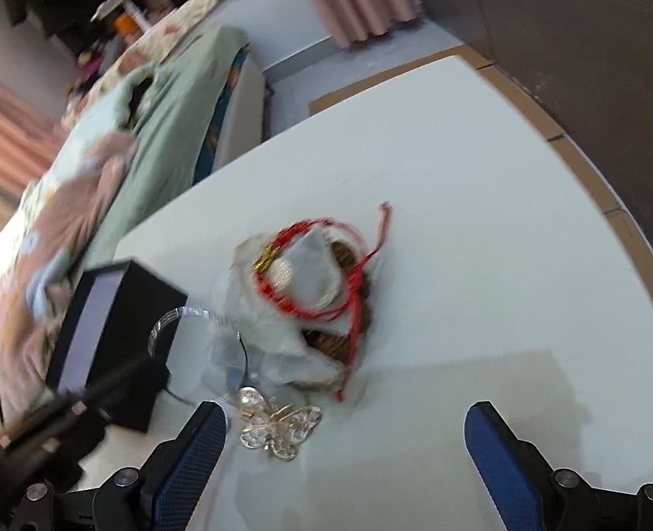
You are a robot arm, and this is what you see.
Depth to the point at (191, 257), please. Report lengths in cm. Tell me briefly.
28.2 cm.
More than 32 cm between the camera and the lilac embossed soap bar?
I can't spot any lilac embossed soap bar.
